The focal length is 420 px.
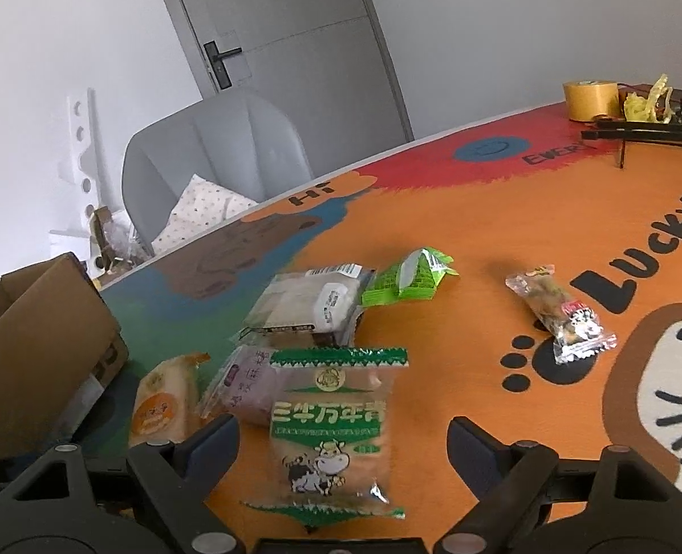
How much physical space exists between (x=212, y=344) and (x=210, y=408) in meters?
0.10

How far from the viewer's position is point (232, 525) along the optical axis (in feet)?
0.53

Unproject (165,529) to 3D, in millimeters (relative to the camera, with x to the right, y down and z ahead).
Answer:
(-29, 41, 57)

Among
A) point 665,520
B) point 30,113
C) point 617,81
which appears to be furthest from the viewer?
point 30,113

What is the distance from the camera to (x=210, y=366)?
0.28 meters

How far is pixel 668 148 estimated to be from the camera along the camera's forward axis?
0.35 m

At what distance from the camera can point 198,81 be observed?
1.69m

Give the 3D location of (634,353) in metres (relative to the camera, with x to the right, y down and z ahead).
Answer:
(0.144, 0.034, 0.171)

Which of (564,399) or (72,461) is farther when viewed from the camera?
(564,399)

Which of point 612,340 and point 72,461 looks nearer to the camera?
point 72,461

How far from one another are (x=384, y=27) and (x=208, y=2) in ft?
2.67

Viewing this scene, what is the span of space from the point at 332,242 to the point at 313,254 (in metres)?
0.02

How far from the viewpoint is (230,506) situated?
0.17 meters

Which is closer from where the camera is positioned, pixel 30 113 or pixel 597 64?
pixel 597 64

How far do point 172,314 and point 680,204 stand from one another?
44.7 cm

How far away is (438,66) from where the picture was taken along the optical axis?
5.022 feet

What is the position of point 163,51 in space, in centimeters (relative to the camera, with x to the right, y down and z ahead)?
(-77.5, -101.8, 158.3)

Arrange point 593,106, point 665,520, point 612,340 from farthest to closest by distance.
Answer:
point 593,106
point 612,340
point 665,520

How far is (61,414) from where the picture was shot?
236mm

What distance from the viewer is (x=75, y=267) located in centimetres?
27.0

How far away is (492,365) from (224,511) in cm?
14.8

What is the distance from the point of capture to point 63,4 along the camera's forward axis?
1312mm

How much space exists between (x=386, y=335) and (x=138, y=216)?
917 millimetres
